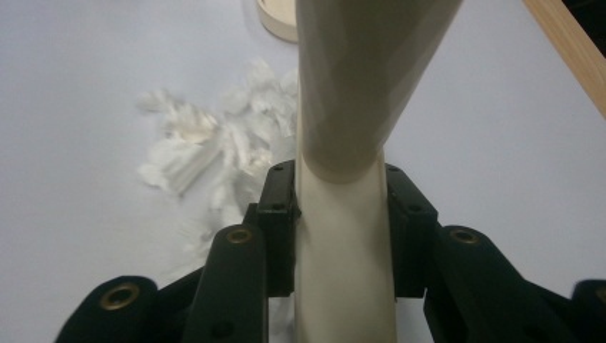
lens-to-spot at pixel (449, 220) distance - 8.1 inches
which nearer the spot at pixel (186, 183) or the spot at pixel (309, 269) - the spot at pixel (309, 269)
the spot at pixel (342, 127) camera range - 2.6 inches
